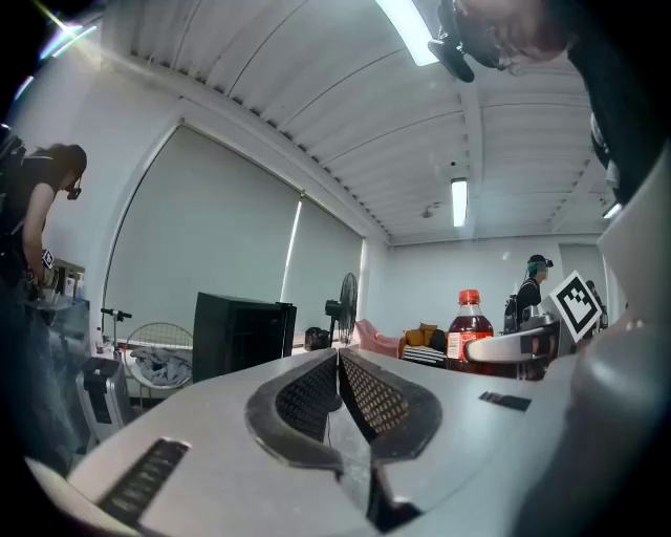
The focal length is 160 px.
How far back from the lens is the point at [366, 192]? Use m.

Roughly 2.57m from the viewpoint.

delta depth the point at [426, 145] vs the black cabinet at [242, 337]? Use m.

Roughly 0.71m.

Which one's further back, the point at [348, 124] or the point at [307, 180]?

Looks like the point at [307, 180].

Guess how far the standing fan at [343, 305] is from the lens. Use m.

1.62m.

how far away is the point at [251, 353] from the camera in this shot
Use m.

0.76m, roughly.

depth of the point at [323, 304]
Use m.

Close to 2.48m.

